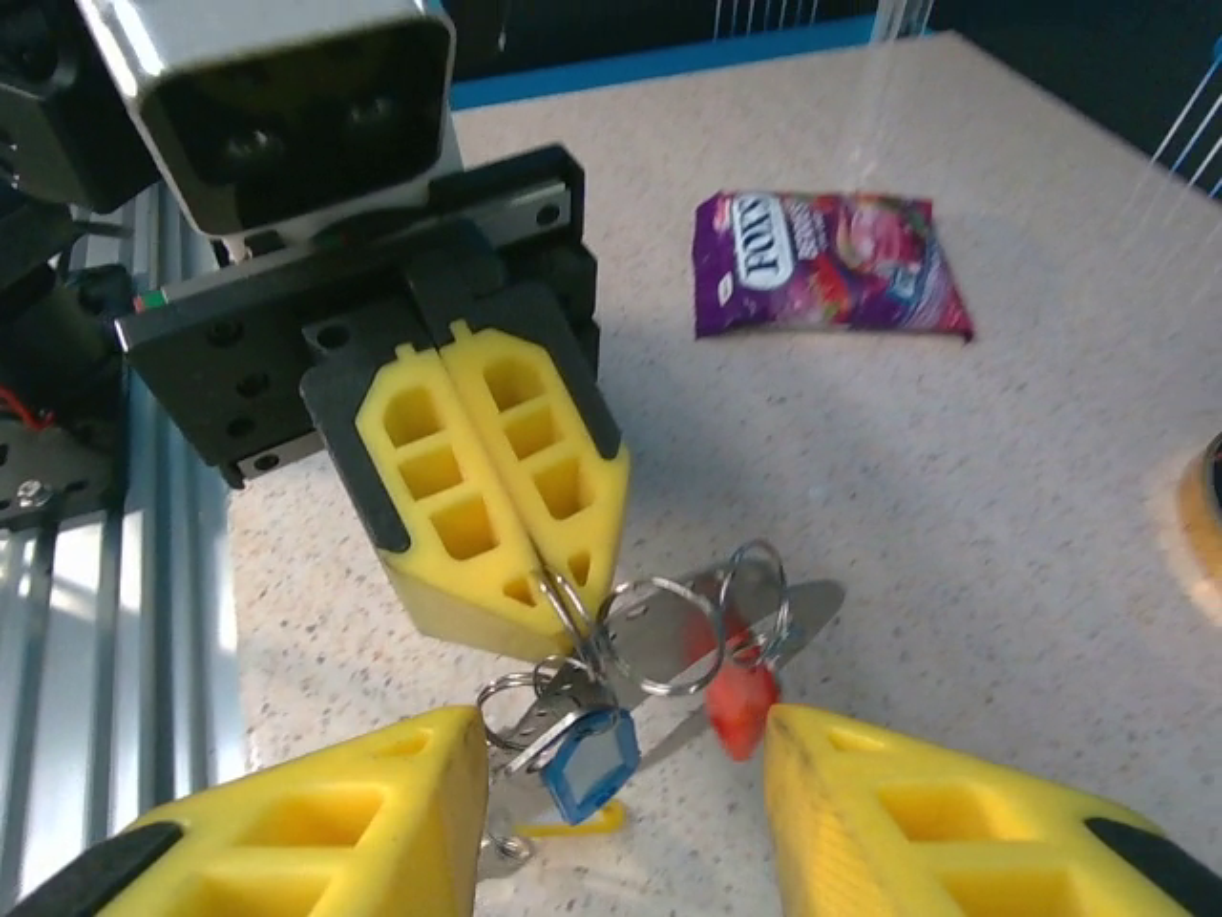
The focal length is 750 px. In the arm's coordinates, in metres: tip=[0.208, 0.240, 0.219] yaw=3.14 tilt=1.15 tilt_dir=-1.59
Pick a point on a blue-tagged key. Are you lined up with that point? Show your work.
Blue-tagged key: pixel (596, 759)
Going straight down, the gripper lands: below the image
Error right in the image ≈ -0.004 m
Error up in the image ≈ 0.014 m
Image right, in the arm's axes = (cos(yaw), sin(yaw)) = (cos(3.14), sin(3.14)) = (-1.000, 0.002)
Image up, in the arm's axes = (-sin(yaw), cos(yaw)) = (-0.002, -1.000)
Move = error right × image right + error up × image up = -0.004 × (-1.000, 0.002) + 0.014 × (-0.002, -1.000) = (0.004, -0.014) m
Goal = tip + move = (0.208, 0.240) + (0.004, -0.014) = (0.212, 0.226) m
Length of the move = √(0.004² + (-0.014)²) = 0.015 m
Lined up (within 0.02 m)? 0.015 < 0.02, so yes
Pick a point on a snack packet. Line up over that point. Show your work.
Snack packet: pixel (854, 262)
Going straight down, the gripper lands: below the image
Error right in the image ≈ 0.148 m
Error up in the image ≈ 0.352 m
Image right, in the arm's axes = (cos(yaw), sin(yaw)) = (cos(3.14), sin(3.14)) = (-1.000, 0.002)
Image up, in the arm's axes = (-sin(yaw), cos(yaw)) = (-0.002, -1.000)
Move = error right × image right + error up × image up = 0.148 × (-1.000, 0.002) + 0.352 × (-0.002, -1.000) = (-0.149, -0.352) m
Goal = tip + move = (0.208, 0.240) + (-0.149, -0.352) = (0.059, -0.112) m
Length of the move = √((-0.149)² + (-0.352)²) = 0.382 m
Lined up before the move (within 0.02 m)? 0.382 ≥ 0.02, so no
